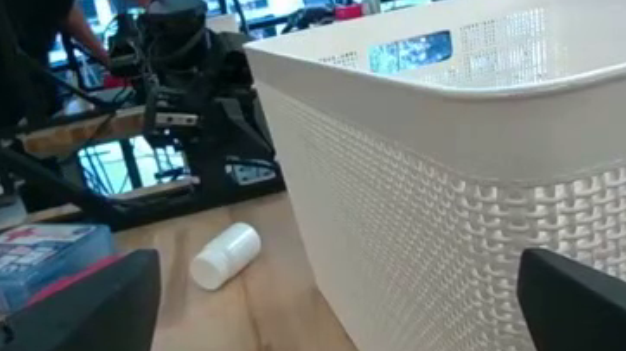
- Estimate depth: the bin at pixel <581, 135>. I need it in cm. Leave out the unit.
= 13.6
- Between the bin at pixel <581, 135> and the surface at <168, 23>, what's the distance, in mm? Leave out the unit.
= 516
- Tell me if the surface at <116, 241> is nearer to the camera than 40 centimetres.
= nope
